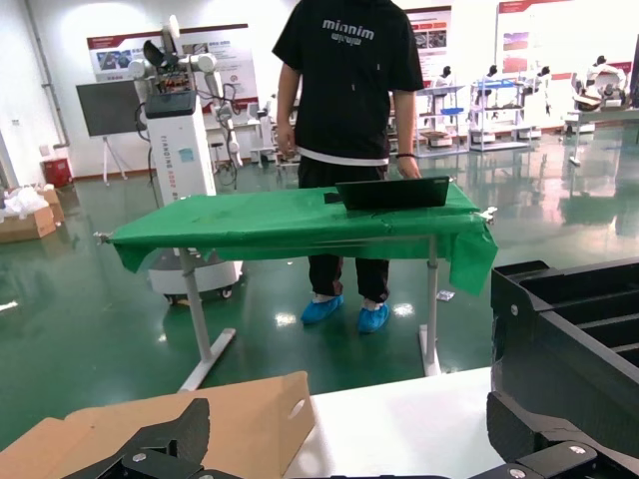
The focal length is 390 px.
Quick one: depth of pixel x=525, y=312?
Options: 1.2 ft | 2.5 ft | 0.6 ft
1.2 ft
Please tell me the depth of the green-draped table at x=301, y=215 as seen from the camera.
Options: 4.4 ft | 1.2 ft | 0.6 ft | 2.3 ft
4.4 ft
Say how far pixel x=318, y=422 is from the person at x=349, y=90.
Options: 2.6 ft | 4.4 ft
4.4 ft
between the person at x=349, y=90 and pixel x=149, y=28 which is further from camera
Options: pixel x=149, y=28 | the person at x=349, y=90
pixel x=149, y=28
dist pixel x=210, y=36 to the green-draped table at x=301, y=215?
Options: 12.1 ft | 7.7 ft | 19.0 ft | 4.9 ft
19.0 ft
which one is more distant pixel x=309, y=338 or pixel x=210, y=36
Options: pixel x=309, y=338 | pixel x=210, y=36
pixel x=210, y=36
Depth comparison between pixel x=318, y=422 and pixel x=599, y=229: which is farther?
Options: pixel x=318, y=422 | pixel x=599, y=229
pixel x=599, y=229
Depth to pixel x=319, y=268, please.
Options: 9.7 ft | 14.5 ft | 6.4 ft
6.4 ft
